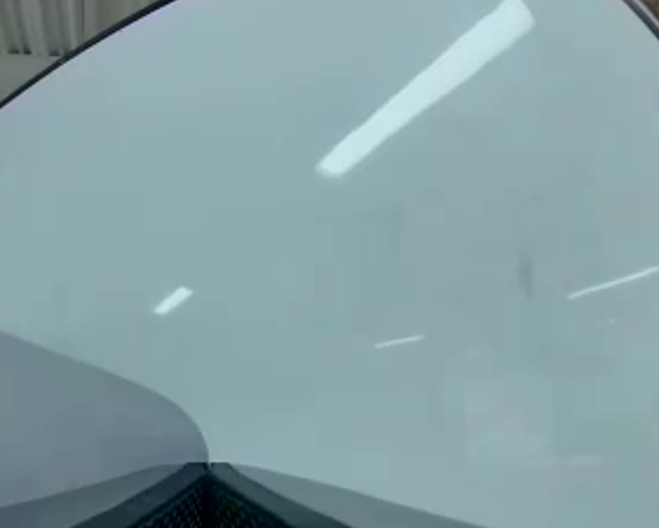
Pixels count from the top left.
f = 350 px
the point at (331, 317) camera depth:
170 mm
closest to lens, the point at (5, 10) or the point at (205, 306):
the point at (205, 306)
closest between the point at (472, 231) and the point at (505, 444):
the point at (505, 444)
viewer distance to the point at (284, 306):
175 mm
